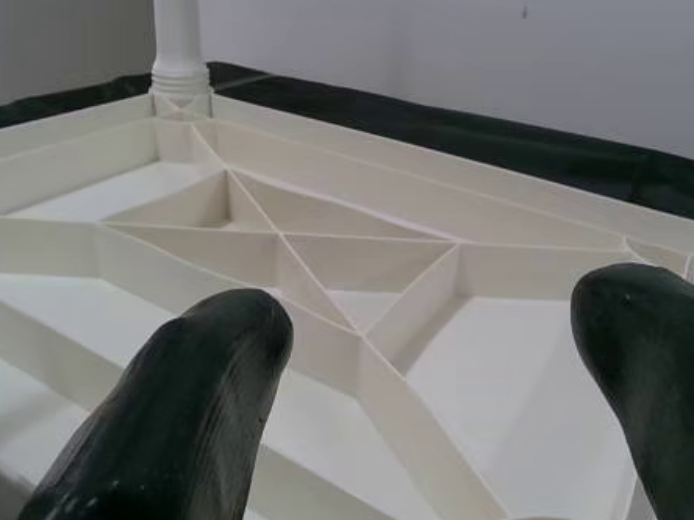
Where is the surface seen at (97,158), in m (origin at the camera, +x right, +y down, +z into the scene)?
(-0.185, -0.076, 0.478)

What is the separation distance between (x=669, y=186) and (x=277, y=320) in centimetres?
55.1

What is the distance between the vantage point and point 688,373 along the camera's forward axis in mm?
69

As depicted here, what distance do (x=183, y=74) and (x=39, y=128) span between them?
0.411ft

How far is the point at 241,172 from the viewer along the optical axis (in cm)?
46.3

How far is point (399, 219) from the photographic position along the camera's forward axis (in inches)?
16.12

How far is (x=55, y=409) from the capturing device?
250 mm

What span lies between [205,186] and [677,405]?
1.230 ft

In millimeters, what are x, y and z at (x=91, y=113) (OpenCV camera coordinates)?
(-193, -112, 486)

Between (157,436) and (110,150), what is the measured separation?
0.463 metres

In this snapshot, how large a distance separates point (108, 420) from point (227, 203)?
37.4 cm

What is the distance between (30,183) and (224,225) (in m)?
0.132

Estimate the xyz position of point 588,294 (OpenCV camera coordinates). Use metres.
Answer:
(0.037, 0.005, 0.096)

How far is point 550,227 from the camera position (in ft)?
1.194

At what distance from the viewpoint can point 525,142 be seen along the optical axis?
2.098 ft

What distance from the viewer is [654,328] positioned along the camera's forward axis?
0.078 metres

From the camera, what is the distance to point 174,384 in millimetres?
70

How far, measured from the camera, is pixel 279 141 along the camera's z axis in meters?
0.484
